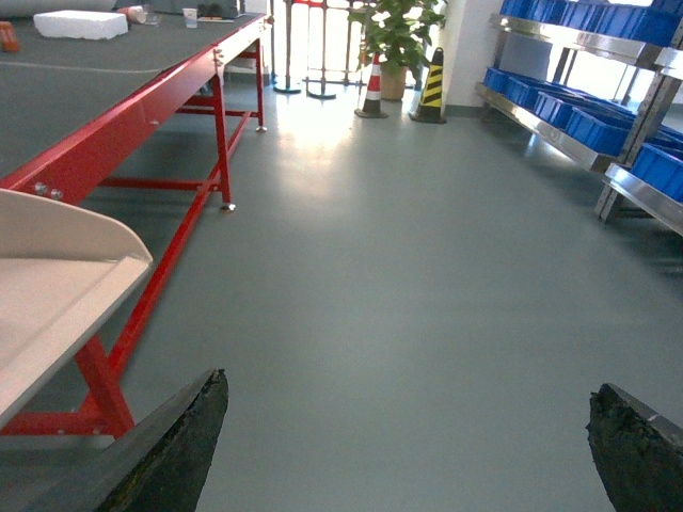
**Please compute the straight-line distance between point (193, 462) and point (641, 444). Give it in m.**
0.086 m

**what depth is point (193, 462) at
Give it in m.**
0.086 m

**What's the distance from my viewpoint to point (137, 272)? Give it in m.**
0.305 m

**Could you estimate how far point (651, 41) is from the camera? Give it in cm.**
209.6 cm

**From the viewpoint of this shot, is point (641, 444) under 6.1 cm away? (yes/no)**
No

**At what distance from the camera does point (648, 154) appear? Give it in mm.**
2002 mm

